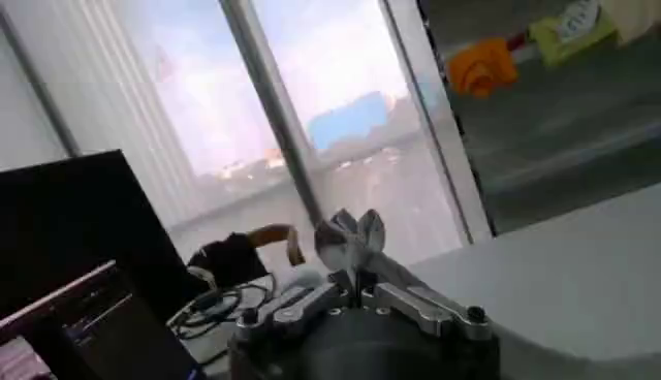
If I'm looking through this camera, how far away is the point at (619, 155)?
roughly 4.4 feet
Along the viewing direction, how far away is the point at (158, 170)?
roughly 6.4 feet
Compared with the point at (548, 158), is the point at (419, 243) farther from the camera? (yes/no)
yes
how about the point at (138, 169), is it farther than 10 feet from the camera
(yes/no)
no
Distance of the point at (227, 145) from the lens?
roughly 6.1 feet
